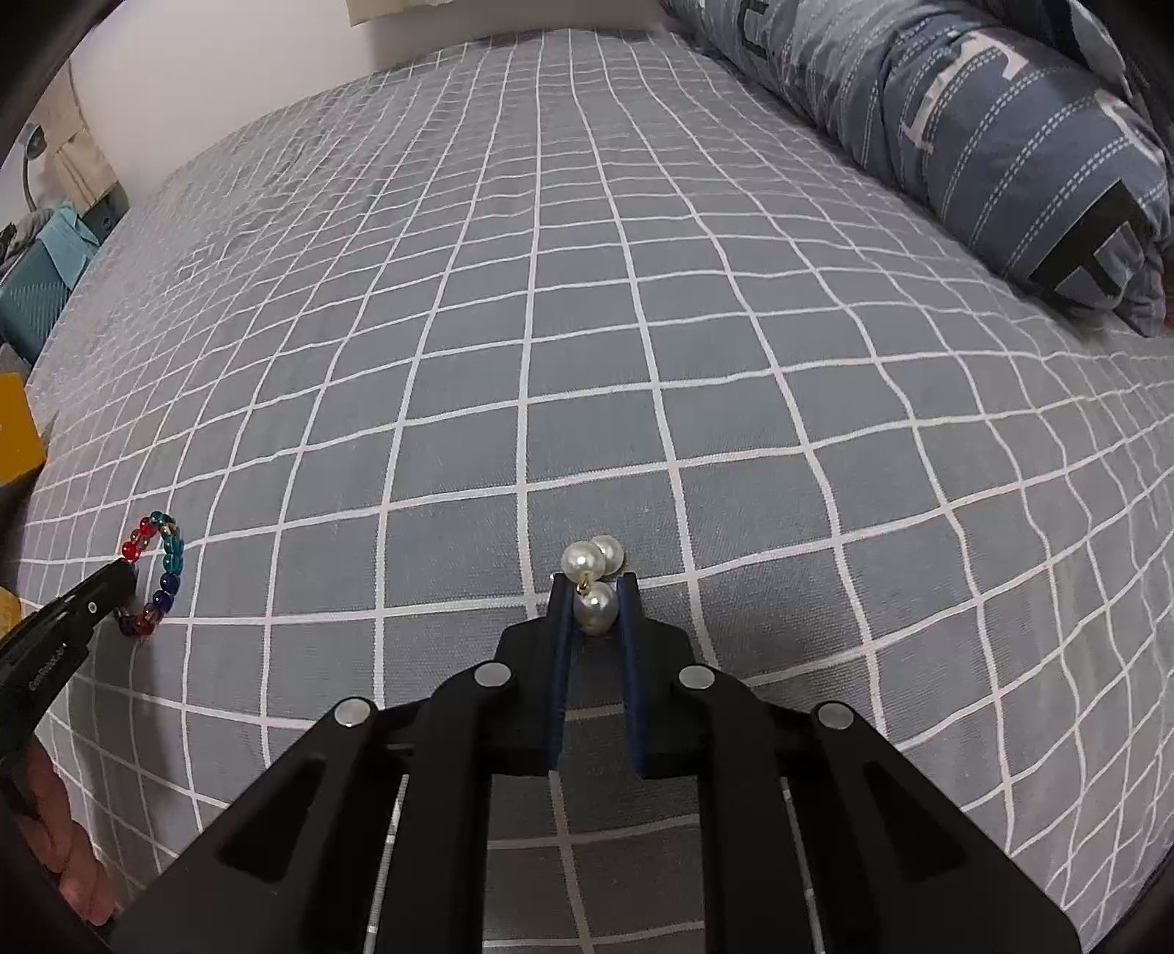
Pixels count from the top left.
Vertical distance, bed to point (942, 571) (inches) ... 0
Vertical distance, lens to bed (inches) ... 5
